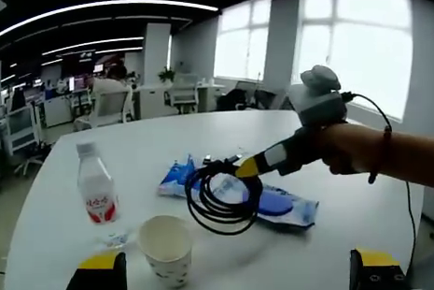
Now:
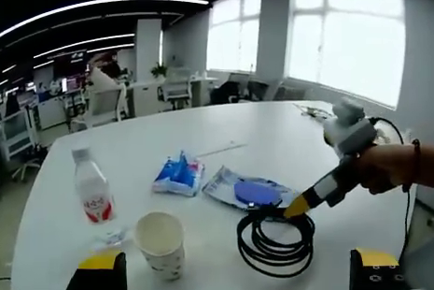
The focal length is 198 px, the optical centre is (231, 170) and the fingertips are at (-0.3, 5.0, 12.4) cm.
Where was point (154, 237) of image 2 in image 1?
[159, 242]
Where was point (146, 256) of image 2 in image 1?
[150, 261]
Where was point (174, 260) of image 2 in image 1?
[180, 267]
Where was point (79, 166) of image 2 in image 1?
[84, 161]
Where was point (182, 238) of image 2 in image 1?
[189, 245]
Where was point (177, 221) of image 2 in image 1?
[184, 226]
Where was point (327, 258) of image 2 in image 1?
[331, 265]
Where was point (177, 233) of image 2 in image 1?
[184, 239]
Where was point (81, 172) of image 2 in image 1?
[85, 169]
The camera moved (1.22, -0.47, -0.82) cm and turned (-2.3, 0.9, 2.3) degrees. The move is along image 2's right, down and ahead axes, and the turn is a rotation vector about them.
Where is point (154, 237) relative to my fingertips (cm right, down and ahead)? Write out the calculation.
Same point in image 1: (159, 242)
Lens distortion: too large to triangulate
Estimated depth ~ 22.7 cm
Right of the camera ~ -9.8 cm
Down from the camera ~ 8.5 cm
Offset = (right, down, depth) - fingertips = (-9.8, 8.5, 22.7) - (-0.3, 5.0, 12.4) = (-9.5, 3.5, 10.3) cm
Between the fingers? no
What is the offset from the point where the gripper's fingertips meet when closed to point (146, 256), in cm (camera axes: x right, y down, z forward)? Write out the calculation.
Same point in image 1: (150, 261)
Lens distortion: too large to triangulate
Estimated depth ~ 20.7 cm
Right of the camera ~ -10.4 cm
Down from the camera ~ 10.4 cm
Offset = (right, down, depth) - fingertips = (-10.4, 10.4, 20.7) - (-0.3, 5.0, 12.4) = (-10.1, 5.4, 8.3) cm
Between the fingers? no
